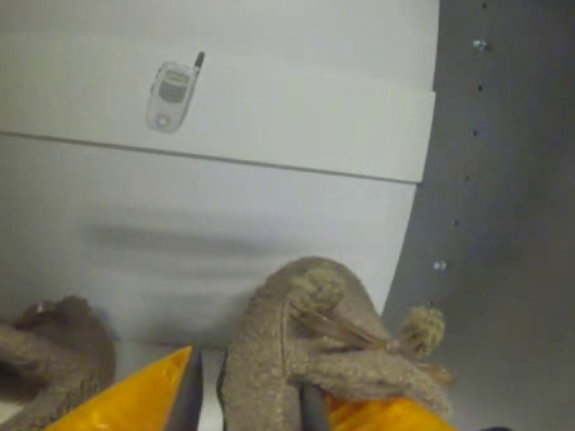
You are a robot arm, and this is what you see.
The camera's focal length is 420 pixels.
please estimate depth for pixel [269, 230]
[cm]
about 27.1cm

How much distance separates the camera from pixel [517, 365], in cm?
about 16.9cm

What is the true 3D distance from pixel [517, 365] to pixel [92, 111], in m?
about 0.283m

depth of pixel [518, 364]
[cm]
about 16.9cm

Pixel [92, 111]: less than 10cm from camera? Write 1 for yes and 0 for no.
0

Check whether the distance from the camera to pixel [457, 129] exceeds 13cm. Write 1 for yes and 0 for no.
1

